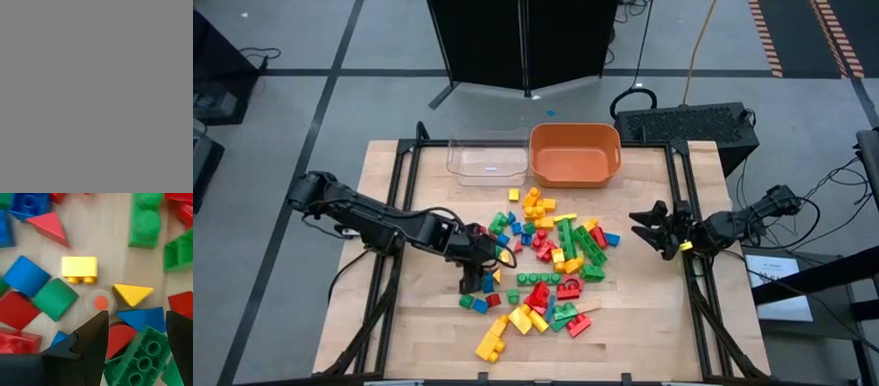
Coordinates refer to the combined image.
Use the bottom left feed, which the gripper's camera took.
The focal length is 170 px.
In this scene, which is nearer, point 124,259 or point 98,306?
point 98,306

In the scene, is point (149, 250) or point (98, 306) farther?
point (149, 250)

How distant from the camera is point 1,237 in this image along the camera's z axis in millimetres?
184

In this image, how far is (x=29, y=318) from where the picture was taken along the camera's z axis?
0.19 m

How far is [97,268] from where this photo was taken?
7.88 inches

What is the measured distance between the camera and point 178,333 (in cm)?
8.1

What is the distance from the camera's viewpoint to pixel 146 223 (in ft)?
0.56

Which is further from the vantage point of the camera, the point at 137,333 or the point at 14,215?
the point at 14,215

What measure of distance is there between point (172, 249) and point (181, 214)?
1.67 inches

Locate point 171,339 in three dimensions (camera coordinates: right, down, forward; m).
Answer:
(0.041, 0.027, 0.091)

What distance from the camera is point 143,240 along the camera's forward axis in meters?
0.18

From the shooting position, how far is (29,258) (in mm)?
202

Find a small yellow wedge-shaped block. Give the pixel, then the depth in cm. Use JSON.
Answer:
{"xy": [132, 293], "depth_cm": 16.8}

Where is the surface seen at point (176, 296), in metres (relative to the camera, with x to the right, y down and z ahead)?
(0.093, 0.008, 0.192)

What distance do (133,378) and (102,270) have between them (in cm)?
11.6

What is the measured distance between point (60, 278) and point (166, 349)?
0.13 meters

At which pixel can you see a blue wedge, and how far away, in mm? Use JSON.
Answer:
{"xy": [142, 318], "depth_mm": 168}

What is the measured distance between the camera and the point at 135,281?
0.20 m

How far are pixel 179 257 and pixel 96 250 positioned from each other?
0.09 metres
